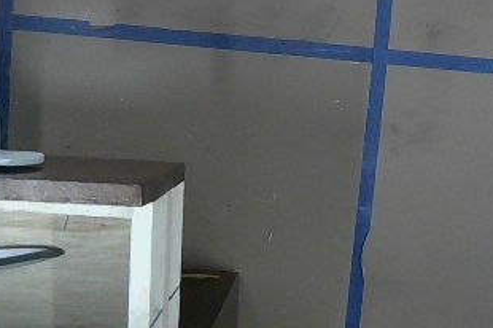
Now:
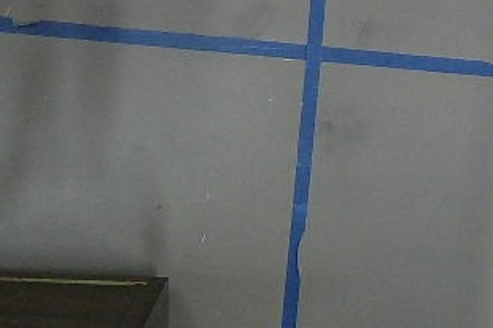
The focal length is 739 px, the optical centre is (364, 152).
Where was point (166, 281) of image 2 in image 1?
[236, 275]
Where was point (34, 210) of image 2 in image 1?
hidden
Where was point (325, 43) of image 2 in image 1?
[391, 46]
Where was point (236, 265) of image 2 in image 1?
[301, 265]
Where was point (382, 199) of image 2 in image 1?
[447, 202]
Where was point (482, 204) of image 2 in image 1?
out of view
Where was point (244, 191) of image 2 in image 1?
[309, 193]
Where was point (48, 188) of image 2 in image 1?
hidden
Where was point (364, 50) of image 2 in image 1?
[431, 53]
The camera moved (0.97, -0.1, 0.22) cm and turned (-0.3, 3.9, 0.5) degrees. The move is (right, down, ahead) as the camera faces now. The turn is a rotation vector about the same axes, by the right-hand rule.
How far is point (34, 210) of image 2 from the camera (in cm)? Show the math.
Same point in image 1: hidden, so can't triangulate
Estimated depth ≈ 48.0 cm
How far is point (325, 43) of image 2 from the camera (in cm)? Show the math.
Same point in image 1: (391, 46)
Lens distortion: small
With the camera's turn undone = (391, 46) rotated by (0.3, -3.9, -0.5) degrees = (340, 42)
Parallax in x = 340 - 325 = 15 px
Pixels from centre = 340 - 364 = -24 px
Depth = (focal length × move right - pixels from centre × move ahead) / parallax = (739 × 0.97 - (-24) × 0.22) / 15 = (716.83 - (-5.28)) / 15 = 722.11 / 15 = 48.1 cm
